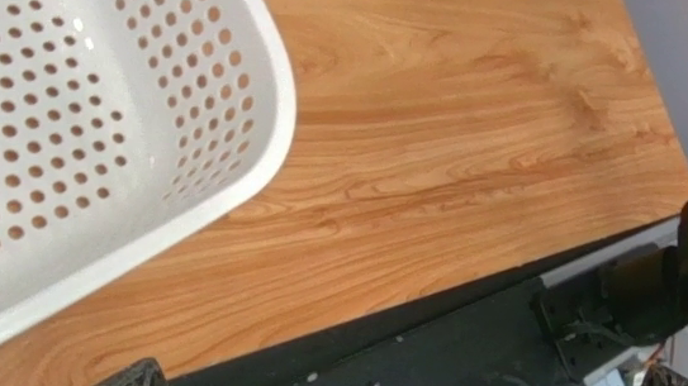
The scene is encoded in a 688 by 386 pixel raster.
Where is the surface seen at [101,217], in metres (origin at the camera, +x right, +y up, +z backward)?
(-0.114, -0.012, -0.399)

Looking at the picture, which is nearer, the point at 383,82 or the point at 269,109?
the point at 269,109

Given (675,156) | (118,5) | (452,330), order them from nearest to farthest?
1. (118,5)
2. (452,330)
3. (675,156)

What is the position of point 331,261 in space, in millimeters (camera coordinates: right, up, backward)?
(-7, -41, -486)

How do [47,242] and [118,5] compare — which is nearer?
[47,242]

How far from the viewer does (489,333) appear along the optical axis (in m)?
0.55

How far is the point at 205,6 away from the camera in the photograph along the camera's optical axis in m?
0.41

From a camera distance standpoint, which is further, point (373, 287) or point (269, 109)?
point (373, 287)

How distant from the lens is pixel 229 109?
1.332ft

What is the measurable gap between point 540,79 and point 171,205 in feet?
1.40

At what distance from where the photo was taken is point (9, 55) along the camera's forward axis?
1.323 feet

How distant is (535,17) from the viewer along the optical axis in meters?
0.74

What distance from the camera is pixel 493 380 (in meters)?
0.53

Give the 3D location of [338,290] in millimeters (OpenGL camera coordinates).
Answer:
(-2, -58, -482)

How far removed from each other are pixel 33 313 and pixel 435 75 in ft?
1.31

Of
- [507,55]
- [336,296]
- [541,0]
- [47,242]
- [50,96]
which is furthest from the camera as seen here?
[541,0]

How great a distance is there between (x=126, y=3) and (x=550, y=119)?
0.39 m

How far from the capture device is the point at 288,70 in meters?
0.40

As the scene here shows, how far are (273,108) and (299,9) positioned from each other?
0.595 feet

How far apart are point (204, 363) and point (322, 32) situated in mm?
245

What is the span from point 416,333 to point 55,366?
22.3cm

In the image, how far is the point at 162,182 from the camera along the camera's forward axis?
42.0 centimetres

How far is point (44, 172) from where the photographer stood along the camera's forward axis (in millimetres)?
392
